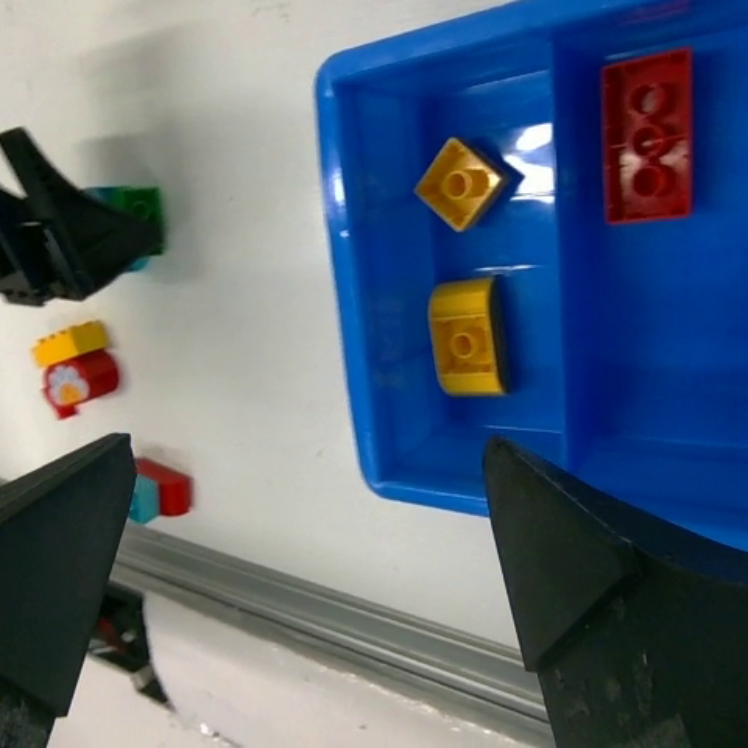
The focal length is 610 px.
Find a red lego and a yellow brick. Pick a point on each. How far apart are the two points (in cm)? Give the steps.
Red lego: at (647, 89), depth ≈ 24.0 cm
Yellow brick: at (83, 338), depth ≈ 49.2 cm
Difference across the image ≈ 33.6 cm
Depth difference = 49.2 - 24.0 = 25.2 cm
Total distance = sqrt(difference across the image^2 + depth difference^2) = sqrt(33.6^2 + 25.2^2) = 42.0 cm
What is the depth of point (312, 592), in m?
0.470
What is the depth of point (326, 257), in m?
0.372
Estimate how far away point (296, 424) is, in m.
0.422
